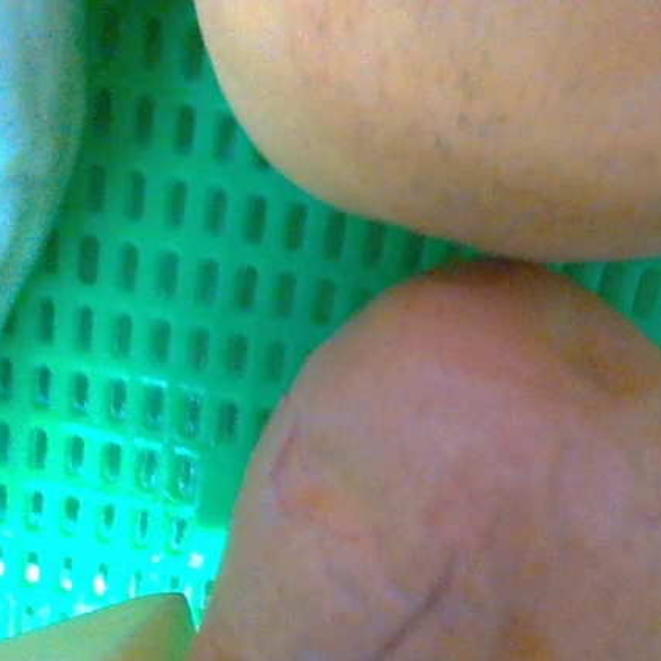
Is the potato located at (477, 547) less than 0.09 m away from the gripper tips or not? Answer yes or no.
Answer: yes
